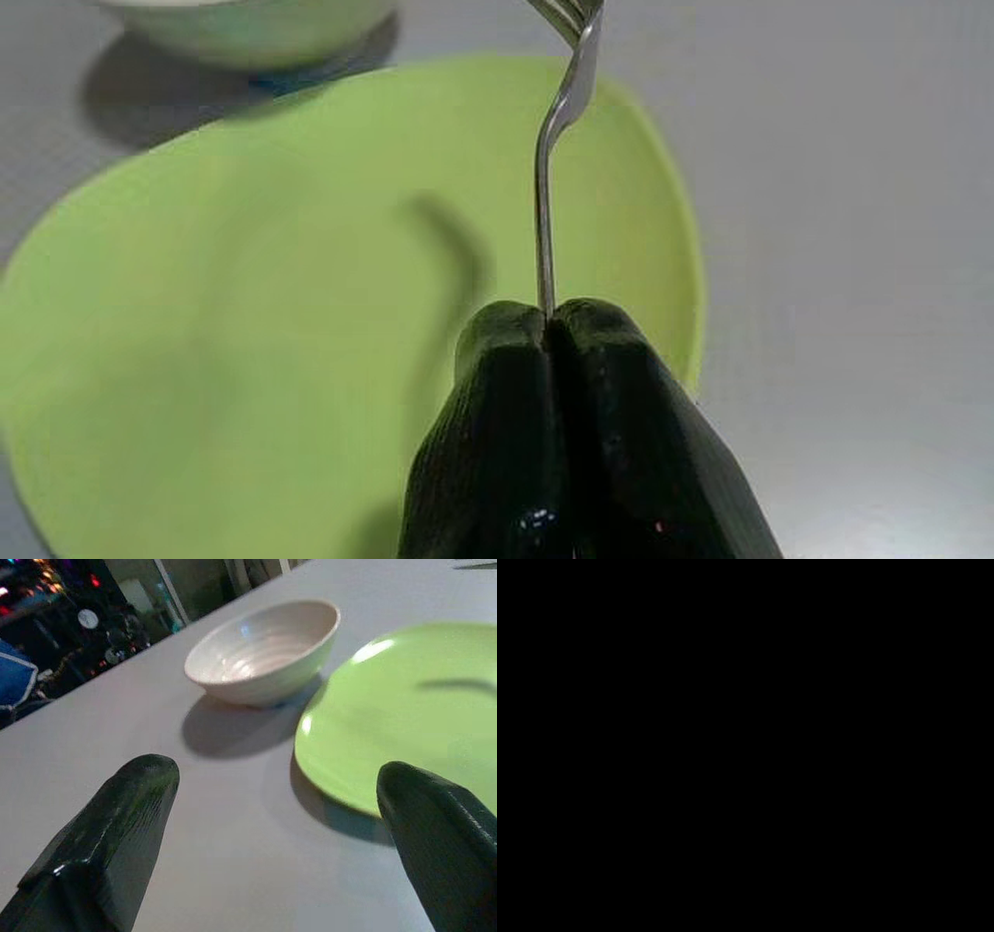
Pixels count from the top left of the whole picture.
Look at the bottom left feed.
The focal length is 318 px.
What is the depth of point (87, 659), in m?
0.855
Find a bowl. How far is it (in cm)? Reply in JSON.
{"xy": [259, 651], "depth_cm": 34.5}
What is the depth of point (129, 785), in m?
0.074
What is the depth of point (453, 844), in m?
0.066
